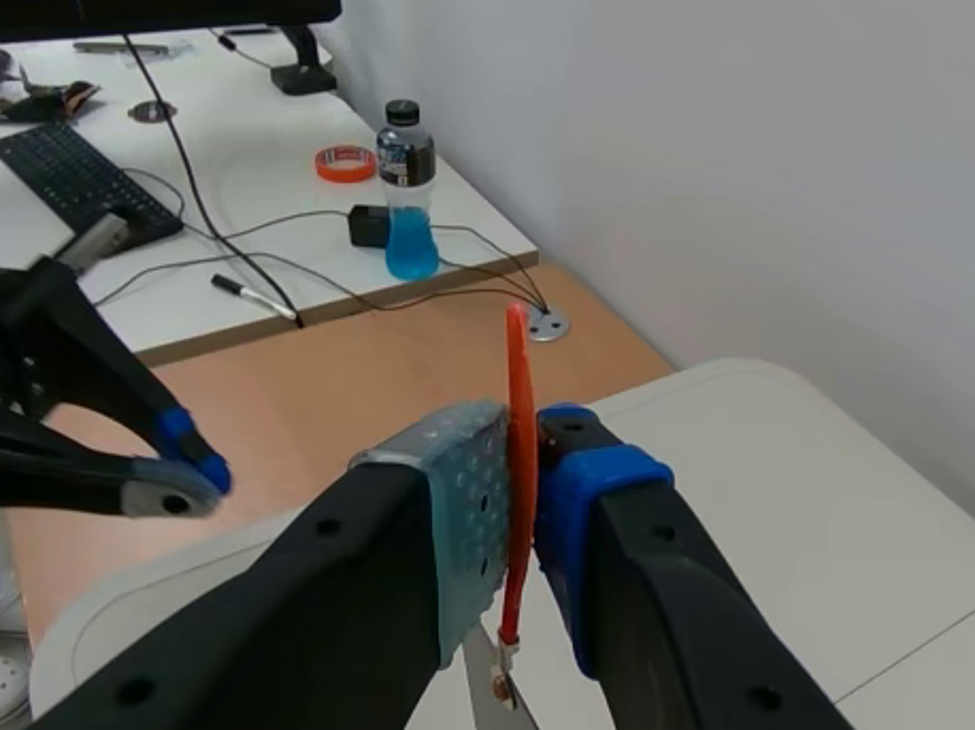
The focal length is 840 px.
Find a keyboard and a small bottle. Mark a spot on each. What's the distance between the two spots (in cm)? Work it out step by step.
Keyboard: at (81, 186), depth: about 114.9 cm
Small bottle: at (407, 160), depth: about 97.5 cm
Offset in the image plane: about 49.9 cm
Depth offset = 114.9 - 97.5 = 17.4 cm
Total distance = sqrt(offset in the image plane^2 + depth offset^2) = sqrt(49.9^2 + 17.4^2) = 52.8 cm
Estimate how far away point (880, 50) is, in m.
0.650
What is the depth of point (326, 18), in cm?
130.5
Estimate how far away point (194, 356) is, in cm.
95.2
